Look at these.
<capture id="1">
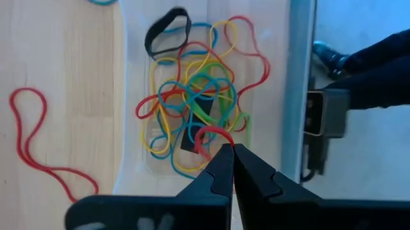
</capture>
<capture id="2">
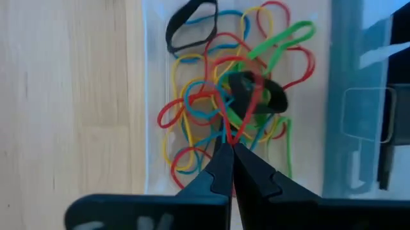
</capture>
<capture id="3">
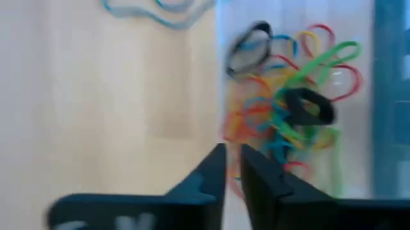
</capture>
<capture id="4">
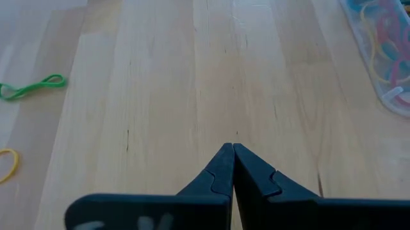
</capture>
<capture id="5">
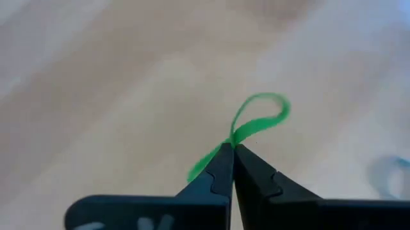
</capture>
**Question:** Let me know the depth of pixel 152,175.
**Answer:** Approx. 15.0 cm

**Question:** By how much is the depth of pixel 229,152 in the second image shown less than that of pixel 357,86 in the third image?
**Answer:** 11.4 cm

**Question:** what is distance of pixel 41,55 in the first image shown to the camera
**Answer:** Approx. 20.1 cm

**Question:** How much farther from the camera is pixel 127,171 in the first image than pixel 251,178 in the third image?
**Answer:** 14.0 cm

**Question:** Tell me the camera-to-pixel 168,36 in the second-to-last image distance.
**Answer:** Approx. 23.9 cm

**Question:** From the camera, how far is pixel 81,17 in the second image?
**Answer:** Approx. 17.2 cm

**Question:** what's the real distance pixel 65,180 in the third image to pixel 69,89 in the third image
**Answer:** Approx. 9.3 cm

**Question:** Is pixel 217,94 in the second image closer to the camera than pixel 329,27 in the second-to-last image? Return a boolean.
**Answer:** True

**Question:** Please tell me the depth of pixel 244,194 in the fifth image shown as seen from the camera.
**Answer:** Approx. 7.9 cm

